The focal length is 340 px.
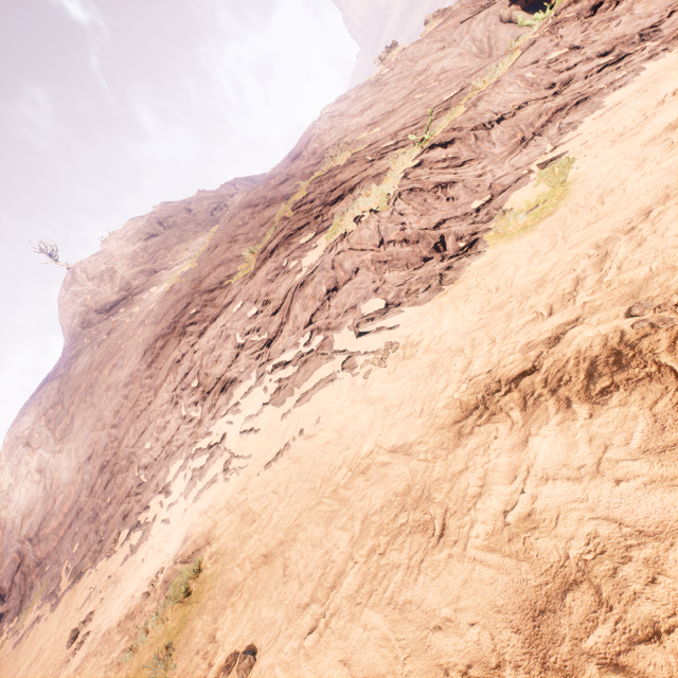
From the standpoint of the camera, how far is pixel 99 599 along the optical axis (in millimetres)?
7805

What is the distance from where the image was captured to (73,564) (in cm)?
1223

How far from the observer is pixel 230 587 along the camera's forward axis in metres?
3.47

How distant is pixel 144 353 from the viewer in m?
14.7

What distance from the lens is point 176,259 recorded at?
93.3ft

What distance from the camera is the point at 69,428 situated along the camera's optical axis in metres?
18.3

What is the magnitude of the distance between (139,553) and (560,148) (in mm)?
11266

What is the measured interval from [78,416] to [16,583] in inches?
313

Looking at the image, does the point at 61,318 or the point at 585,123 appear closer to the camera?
the point at 585,123

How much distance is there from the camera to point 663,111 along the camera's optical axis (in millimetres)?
4281

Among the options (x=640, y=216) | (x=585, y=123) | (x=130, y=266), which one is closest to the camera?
(x=640, y=216)

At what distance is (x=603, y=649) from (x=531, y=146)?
7268 mm

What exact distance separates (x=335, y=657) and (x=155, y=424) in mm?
11652

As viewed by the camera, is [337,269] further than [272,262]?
No

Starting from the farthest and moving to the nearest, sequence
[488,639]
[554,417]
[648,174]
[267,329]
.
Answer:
[267,329] > [648,174] > [554,417] > [488,639]

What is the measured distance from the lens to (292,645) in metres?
2.04

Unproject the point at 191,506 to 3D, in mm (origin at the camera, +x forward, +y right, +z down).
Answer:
(6402, -2791, 3171)

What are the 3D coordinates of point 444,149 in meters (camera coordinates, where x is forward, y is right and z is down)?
(7.12, 2.21, -3.97)

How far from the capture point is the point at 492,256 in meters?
4.95

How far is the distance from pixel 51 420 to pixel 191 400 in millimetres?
16360

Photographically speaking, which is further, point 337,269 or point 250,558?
point 337,269

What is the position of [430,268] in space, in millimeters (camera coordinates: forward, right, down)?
(5812, 1571, -1208)

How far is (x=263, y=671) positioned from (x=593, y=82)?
369 inches
